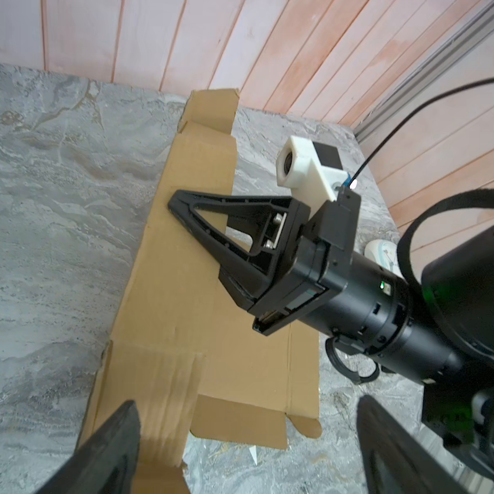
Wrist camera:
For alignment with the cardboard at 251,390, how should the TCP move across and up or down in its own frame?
It's 8mm to the right and 197mm down in the gripper's frame.

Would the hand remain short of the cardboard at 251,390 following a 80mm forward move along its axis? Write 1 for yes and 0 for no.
1

